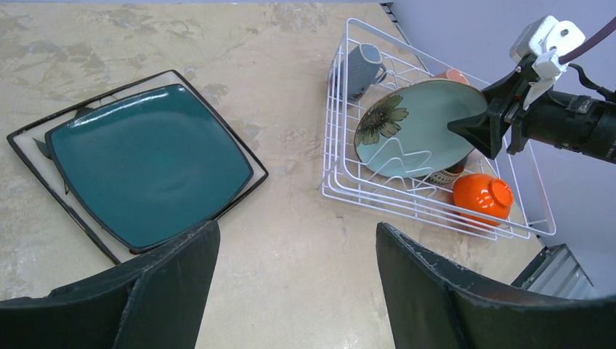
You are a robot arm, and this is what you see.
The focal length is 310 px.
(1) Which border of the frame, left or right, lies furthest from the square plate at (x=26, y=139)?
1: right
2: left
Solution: 1
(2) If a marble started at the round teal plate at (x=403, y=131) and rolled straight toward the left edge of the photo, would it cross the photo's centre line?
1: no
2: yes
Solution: 2
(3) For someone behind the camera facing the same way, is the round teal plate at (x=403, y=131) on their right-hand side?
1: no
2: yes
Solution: 2
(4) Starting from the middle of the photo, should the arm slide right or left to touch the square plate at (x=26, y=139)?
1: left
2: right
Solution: 1
